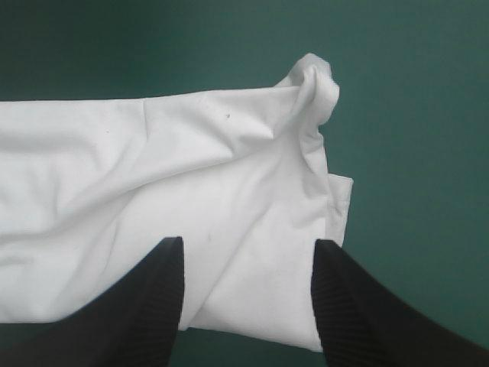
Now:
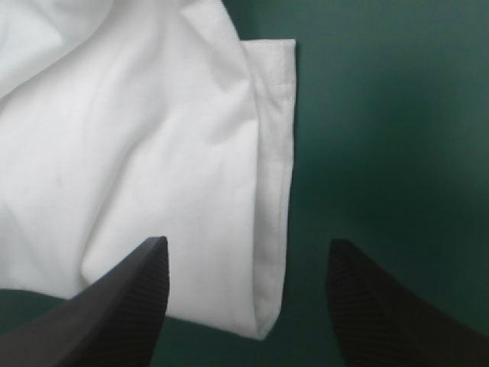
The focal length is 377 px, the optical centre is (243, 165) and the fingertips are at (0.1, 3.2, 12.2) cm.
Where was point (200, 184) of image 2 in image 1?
[289, 252]
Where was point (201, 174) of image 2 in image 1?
[290, 246]
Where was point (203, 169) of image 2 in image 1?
[291, 243]
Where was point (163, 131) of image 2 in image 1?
[267, 217]
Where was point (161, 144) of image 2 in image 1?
[266, 224]
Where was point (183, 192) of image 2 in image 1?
[278, 256]
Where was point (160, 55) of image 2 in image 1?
[276, 172]
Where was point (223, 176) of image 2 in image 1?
[304, 249]
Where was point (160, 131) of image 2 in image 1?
[265, 216]
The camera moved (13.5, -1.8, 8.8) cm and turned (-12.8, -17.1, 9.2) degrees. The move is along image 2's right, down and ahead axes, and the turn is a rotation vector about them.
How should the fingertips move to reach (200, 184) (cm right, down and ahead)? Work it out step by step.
Same point in image 1: (289, 252)
Lens distortion: small
Corrected for the turn = (289, 252) rotated by (12.8, 17.1, -9.2) degrees = (416, 151)
Shift in x = 416 - 200 = 216 px
Pixels from centre = 416 - 243 = 173 px
Depth = (focal length * move right - pixels from centre * move ahead) / shift = (377 * 13.5 - 173 * 8.8) / 216 = (5089.5 - 1522.4) / 216 = 3567.1 / 216 = 16.5 cm
Right of the camera = (x - centre x) * depth / focal length = (200 - 243) * 16.5 / 377 = -1.9 cm
Down from the camera = (y - centre y) * depth / focal length = (184 - 165) * 16.5 / 377 = 0.8 cm
Offset = (right, down, depth) - fingertips = (-1.9, 0.8, 16.5) - (0.1, 3.2, 12.2) = (-2.0, -2.4, 4.3) cm
Would the fingertips close on that exact spot? no
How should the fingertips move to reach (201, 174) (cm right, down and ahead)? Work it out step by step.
Same point in image 1: (290, 246)
Lens distortion: small
Corrected for the turn = (290, 246) rotated by (12.8, 17.1, -9.2) degrees = (417, 145)
Shift in x = 417 - 201 = 216 px
Pixels from centre = 417 - 243 = 174 px
Depth = (focal length * move right - pixels from centre * move ahead) / shift = (377 * 13.5 - 174 * 8.8) / 216 = (5089.5 - 1531.2) / 216 = 3558.3 / 216 = 16.5 cm
Right of the camera = (x - centre x) * depth / focal length = (201 - 243) * 16.5 / 377 = -1.8 cm
Down from the camera = (y - centre y) * depth / focal length = (174 - 165) * 16.5 / 377 = 0.4 cm
Offset = (right, down, depth) - fingertips = (-1.8, 0.4, 16.5) - (0.1, 3.2, 12.2) = (-1.9, -2.8, 4.3) cm
Would the fingertips close on that exact spot? no
